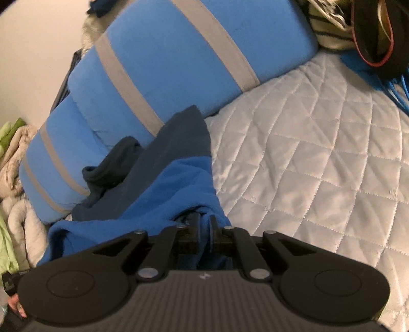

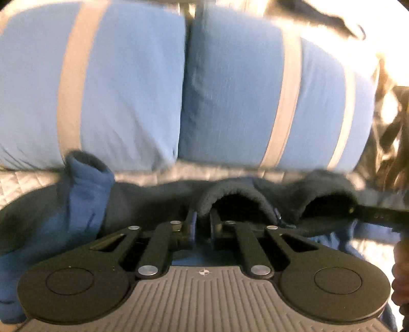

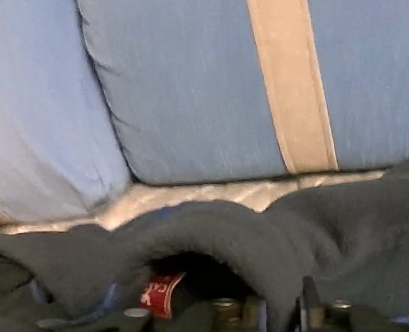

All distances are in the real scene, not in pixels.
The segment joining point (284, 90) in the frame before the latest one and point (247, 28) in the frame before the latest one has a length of 14 cm.
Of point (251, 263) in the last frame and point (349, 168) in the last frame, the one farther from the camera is point (349, 168) in the last frame.
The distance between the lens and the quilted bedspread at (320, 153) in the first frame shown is 19 cm.
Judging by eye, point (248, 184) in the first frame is 23 cm from the camera.
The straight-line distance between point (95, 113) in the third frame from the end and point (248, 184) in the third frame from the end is 40 cm.
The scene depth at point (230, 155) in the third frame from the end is 28 cm.
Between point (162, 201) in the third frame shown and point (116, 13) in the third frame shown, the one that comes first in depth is point (116, 13) in the third frame shown.
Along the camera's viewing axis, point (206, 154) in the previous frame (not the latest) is 36 cm out.
